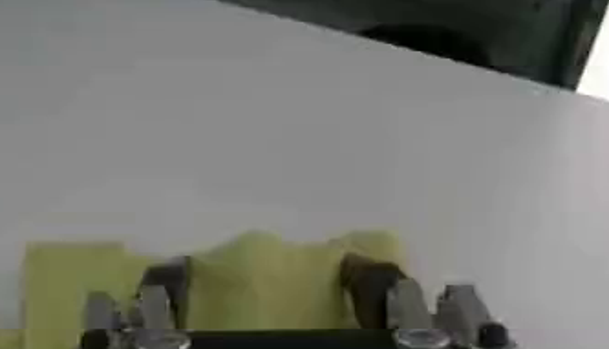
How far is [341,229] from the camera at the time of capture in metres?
0.251

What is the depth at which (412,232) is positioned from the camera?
0.826ft

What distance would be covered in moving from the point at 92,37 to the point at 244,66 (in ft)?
0.339

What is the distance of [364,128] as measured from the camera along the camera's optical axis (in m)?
0.309

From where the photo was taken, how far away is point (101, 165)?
272 mm

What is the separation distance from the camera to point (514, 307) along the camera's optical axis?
0.226 m

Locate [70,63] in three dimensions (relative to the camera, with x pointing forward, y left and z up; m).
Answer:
(0.345, 0.138, 0.065)

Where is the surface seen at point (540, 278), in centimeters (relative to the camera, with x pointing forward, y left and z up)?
(23.7, -8.9, -3.9)

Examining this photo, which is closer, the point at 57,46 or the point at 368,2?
the point at 57,46

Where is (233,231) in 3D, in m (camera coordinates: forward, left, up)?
(0.245, 0.029, -0.023)

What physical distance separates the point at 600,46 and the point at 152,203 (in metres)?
1.094

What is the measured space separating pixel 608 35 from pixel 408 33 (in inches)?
14.84

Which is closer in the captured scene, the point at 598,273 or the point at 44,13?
the point at 598,273

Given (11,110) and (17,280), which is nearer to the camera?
(17,280)

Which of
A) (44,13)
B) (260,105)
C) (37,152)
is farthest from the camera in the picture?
(44,13)

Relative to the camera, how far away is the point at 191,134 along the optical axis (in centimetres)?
29.5

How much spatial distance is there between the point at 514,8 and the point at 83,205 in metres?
0.983

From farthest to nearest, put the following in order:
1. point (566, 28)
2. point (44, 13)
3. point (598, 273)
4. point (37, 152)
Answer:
point (566, 28) > point (44, 13) > point (37, 152) > point (598, 273)

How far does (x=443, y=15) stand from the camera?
1.128 meters

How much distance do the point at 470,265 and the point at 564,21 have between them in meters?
0.932

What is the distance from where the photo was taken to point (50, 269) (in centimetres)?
21.6

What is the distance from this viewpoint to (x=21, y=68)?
33.5 centimetres

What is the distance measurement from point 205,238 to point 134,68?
0.146 metres
